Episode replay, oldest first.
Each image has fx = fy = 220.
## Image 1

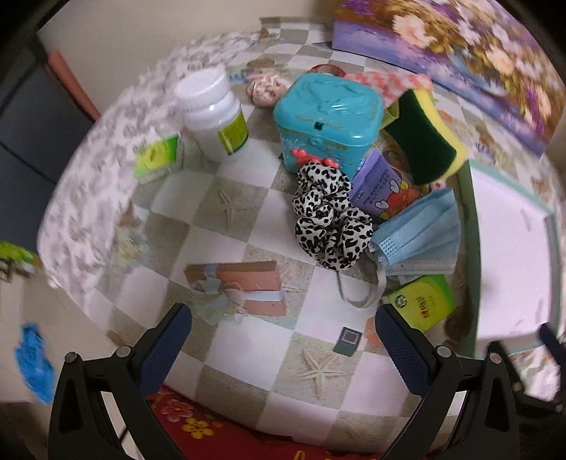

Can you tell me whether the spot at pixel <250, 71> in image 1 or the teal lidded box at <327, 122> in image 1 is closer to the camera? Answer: teal lidded box at <327, 122> in image 1
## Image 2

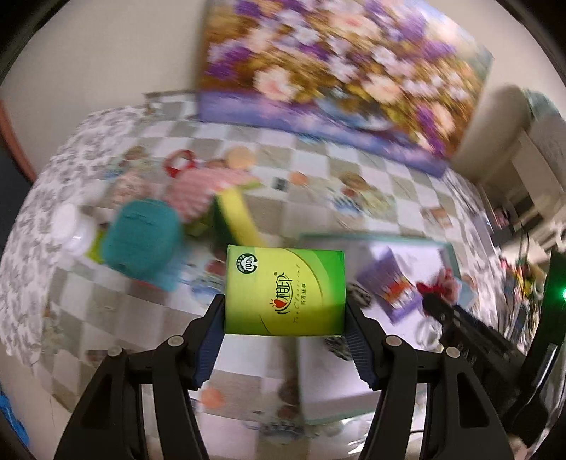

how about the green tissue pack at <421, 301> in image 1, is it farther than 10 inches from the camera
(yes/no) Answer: no
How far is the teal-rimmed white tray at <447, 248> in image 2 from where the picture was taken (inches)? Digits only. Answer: 12.4
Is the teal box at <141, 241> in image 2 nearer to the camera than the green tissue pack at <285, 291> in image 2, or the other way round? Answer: green tissue pack
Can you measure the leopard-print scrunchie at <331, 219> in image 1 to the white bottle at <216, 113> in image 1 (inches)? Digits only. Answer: 5.8
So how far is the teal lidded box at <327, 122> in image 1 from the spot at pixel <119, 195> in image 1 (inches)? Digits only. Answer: 12.2
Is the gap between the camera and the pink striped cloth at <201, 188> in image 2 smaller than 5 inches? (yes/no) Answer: no
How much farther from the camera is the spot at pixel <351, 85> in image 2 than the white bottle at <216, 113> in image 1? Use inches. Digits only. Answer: 5.6
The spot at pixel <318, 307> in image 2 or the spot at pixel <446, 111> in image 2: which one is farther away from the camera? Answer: spot at pixel <446, 111> in image 2
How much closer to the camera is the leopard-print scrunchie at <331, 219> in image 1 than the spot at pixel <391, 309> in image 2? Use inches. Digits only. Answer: 2.7
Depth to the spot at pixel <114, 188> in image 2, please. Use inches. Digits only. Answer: 11.6
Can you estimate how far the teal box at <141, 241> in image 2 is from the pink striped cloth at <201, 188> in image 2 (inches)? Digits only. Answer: 3.3
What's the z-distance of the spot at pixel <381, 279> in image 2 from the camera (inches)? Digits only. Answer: 10.3
